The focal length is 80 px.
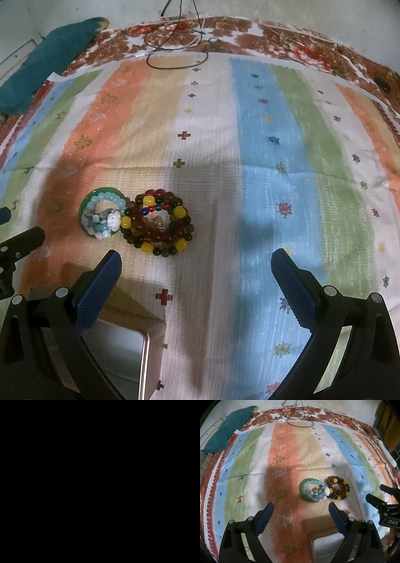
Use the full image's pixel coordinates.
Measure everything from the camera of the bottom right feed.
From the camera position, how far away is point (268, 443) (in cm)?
28.6

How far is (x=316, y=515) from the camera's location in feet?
0.613

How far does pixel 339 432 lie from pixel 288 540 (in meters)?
0.624

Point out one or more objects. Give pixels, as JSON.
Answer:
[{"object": "open silver metal tin", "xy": [326, 548]}, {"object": "green bangle", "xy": [304, 493]}]

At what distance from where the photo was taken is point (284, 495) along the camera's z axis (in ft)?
0.654

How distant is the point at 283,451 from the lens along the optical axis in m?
0.271

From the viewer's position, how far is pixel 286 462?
250 mm

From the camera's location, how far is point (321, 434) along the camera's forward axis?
35.1 cm

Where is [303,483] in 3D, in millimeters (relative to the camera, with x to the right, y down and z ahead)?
(6, 2, 222)

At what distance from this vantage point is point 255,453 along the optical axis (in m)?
0.260

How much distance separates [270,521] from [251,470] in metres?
0.181

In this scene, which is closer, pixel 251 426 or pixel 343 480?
pixel 343 480

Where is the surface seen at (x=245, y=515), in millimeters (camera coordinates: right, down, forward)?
(-160, 94, 161)

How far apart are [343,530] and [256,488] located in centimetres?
22.6

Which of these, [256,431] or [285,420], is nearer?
[256,431]

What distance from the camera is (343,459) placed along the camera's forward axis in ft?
0.923

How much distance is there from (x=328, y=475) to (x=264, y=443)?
0.304 m

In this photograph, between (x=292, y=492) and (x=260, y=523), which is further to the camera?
(x=292, y=492)
